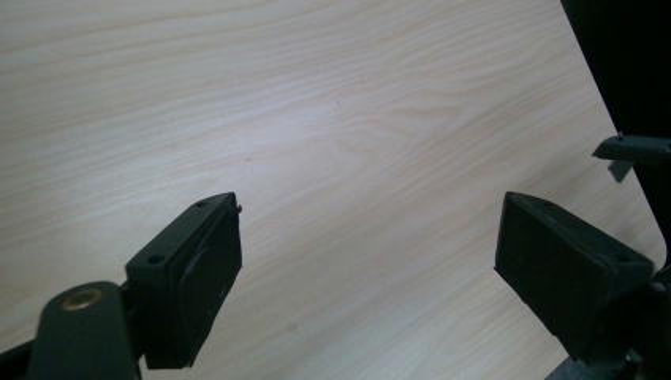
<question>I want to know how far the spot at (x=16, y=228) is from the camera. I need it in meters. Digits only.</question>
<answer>0.186</answer>
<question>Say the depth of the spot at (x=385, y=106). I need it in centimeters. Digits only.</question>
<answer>27.3</answer>
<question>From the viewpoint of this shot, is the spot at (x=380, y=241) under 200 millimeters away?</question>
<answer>No</answer>
